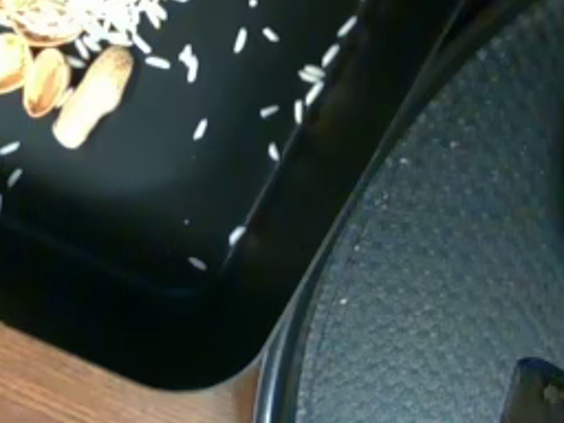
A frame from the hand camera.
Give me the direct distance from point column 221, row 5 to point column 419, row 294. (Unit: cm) 10.6 cm.
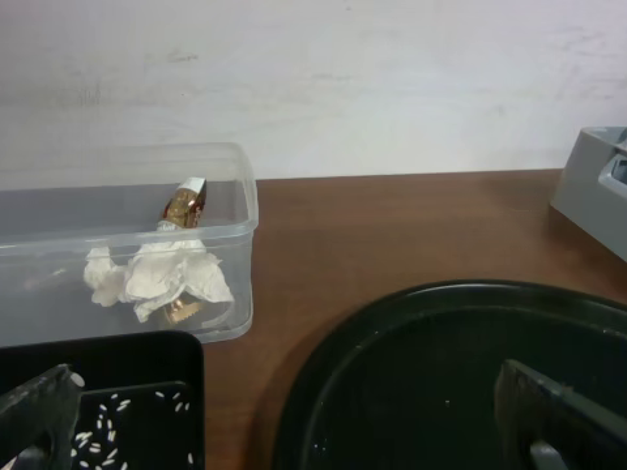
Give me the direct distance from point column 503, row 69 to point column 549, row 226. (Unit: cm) 23.7 cm.
